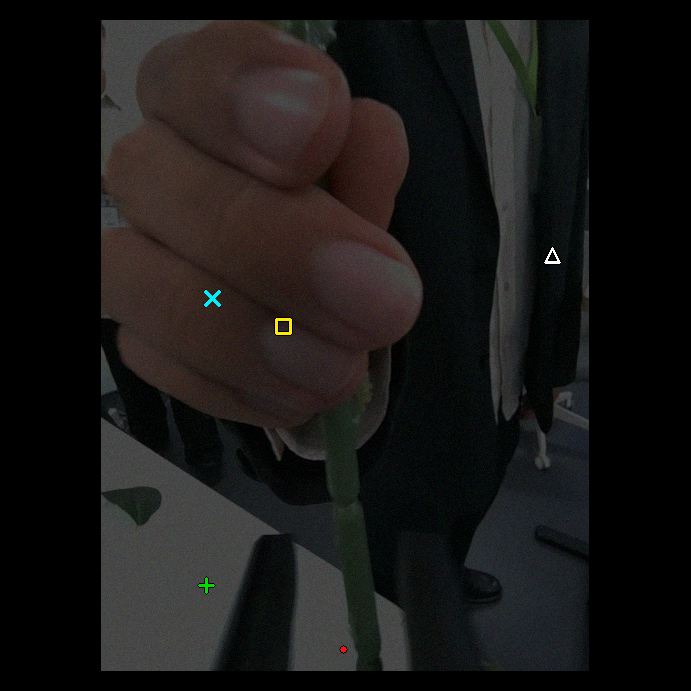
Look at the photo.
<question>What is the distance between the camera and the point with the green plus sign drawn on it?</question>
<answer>Approx. 47.4 cm.</answer>
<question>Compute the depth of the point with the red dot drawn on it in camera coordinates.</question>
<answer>Approx. 41.0 cm.</answer>
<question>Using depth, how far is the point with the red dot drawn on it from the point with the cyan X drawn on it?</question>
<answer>Approx. 45.7 cm.</answer>
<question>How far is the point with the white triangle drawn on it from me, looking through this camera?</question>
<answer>Approx. 47.0 cm.</answer>
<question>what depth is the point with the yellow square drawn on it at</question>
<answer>Approx. 8.8 cm.</answer>
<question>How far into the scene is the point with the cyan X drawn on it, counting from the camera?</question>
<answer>Approx. 9.0 cm.</answer>
